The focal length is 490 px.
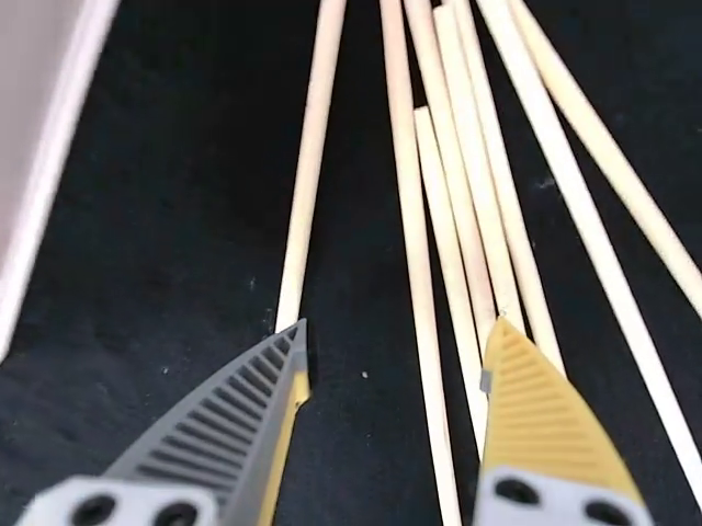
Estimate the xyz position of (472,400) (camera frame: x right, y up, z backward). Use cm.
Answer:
(3.8, -4.2, -15.3)

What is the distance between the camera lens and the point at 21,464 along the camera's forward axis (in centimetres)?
16.8

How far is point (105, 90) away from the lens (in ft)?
0.44

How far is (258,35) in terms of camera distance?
0.423ft

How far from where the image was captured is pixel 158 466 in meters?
0.08

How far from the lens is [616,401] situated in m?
0.15

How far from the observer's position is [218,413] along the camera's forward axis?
9.3cm

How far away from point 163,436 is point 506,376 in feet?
0.22

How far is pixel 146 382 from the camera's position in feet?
0.52

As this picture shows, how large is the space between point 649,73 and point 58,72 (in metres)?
0.15

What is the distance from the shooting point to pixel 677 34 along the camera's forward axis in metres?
0.12

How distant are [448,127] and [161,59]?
0.08 metres

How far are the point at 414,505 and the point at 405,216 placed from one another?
0.10 metres

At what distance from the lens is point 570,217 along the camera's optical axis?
5.40 inches

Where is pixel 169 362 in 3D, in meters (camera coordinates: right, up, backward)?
(-0.056, -0.031, -0.155)

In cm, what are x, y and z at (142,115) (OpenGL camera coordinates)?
(-5.7, 4.0, -13.5)

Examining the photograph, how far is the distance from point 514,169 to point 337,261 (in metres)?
0.06

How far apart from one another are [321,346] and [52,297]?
8.3 cm
